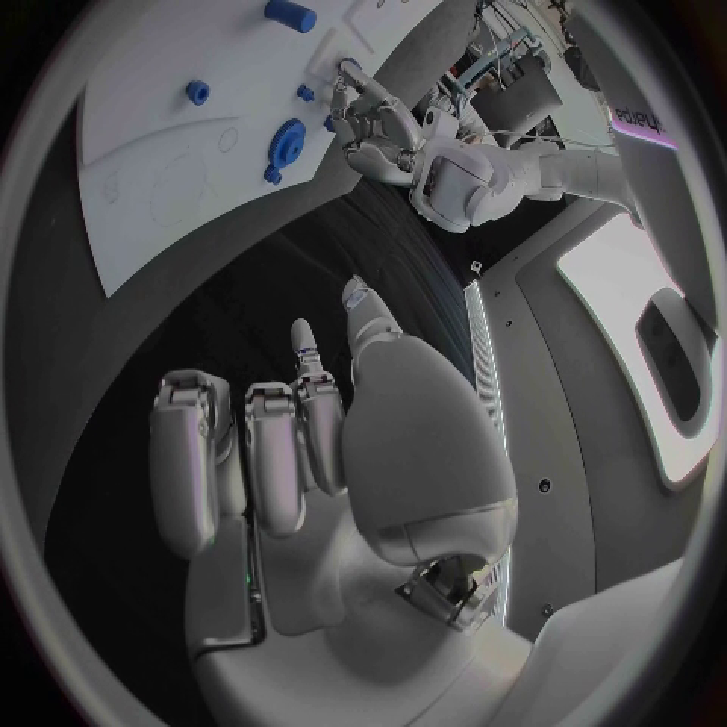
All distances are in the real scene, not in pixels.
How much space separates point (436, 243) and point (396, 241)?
1383mm

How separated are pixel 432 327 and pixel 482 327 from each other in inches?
40.56

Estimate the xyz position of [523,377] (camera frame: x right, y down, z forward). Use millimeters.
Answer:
(1343, 95, 1340)

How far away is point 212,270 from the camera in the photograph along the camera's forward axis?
10.67 inches

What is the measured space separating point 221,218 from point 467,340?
2.317 meters

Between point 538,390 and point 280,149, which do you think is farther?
point 538,390

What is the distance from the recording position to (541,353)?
1277mm

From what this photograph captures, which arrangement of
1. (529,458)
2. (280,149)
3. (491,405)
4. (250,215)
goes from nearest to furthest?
(280,149), (250,215), (529,458), (491,405)

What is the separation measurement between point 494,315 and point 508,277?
1.822 feet

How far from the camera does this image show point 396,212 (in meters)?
1.919

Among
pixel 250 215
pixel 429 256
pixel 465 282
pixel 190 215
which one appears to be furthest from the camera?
pixel 465 282

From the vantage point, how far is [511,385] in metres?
1.408

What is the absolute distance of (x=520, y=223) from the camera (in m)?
2.020

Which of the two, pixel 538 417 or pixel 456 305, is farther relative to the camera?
pixel 456 305

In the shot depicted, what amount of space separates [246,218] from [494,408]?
5.915 ft

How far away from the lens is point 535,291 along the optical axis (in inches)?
63.44

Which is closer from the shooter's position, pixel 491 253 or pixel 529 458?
pixel 529 458

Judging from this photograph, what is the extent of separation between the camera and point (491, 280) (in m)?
2.375

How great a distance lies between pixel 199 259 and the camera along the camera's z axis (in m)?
0.219

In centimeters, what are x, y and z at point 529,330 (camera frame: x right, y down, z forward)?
(158.0, -24.0, 148.6)

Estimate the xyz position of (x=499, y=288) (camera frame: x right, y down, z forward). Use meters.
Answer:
(1.781, -0.759, 2.159)

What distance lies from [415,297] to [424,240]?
121.7cm

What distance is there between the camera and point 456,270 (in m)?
2.748
